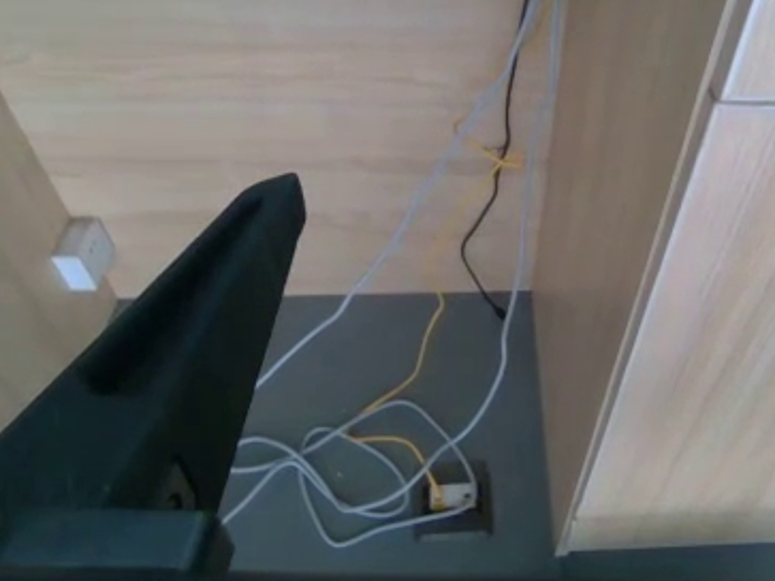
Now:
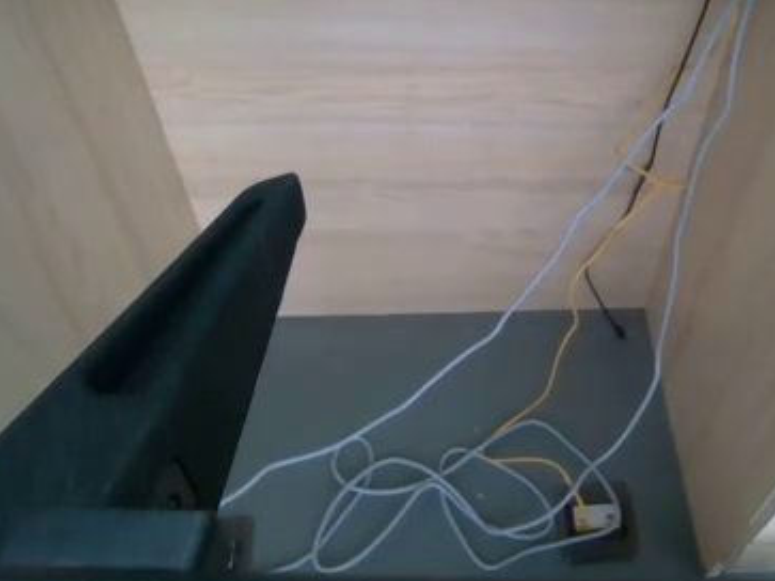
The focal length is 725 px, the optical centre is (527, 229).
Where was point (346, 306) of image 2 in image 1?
hidden
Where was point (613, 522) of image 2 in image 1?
[469, 501]
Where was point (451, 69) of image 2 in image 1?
[288, 47]
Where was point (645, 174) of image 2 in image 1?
[503, 154]
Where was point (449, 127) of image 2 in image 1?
[297, 105]
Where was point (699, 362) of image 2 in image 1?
[552, 342]
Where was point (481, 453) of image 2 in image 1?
[344, 432]
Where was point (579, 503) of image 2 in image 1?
[432, 481]
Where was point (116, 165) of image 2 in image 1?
out of view
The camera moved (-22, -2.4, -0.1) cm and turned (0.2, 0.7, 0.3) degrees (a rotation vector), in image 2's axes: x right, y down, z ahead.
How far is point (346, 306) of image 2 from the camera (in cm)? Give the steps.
In image 1: hidden, so can't triangulate
Depth by eye ≈ 123.5 cm
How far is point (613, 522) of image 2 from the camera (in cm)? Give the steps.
In image 1: (469, 501)
Lens distortion: small
With the camera's turn undone = (469, 501) rotated by (-0.2, -0.7, -0.3) degrees = (461, 505)
Parallax in x = 461 − 613 = -152 px
Pixels from centre = 461 − 527 = -66 px
Depth = (focal length × move right − pixels from centre × move ahead) / parallax = (725 × (-22) − (-66) × (-0.1)) / (-152) = (-15950 − 6.6) / (-152) = -15956.6 / (-152) = 105.0 cm
